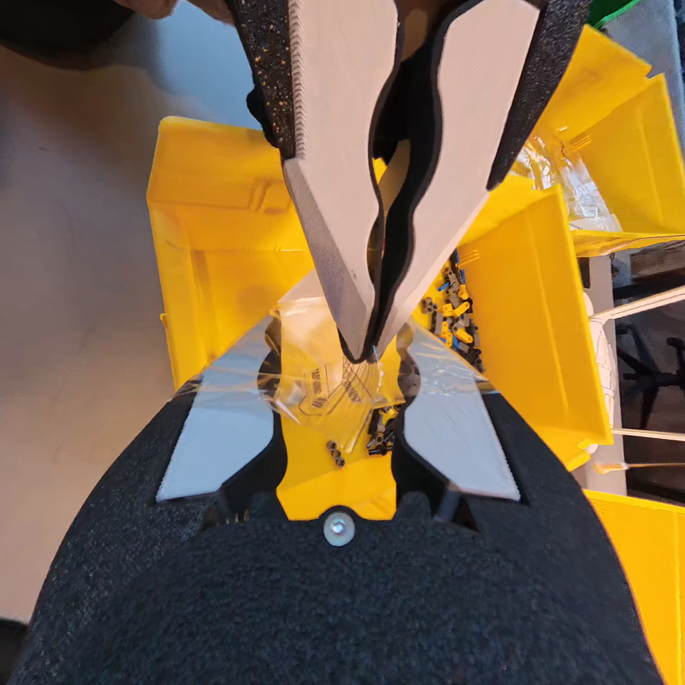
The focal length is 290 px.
Checking: how far is pixel <128, 156> from my camera right now?
Answer: 195 millimeters
Which one's further back, pixel <32, 594> or pixel <596, 422>?
Answer: Pixel <596, 422>
I'm wondering how far pixel <118, 200> is from pixel <648, 229>.
Answer: 597 millimeters
What is the depth value of pixel <206, 75>?
Answer: 223 millimeters
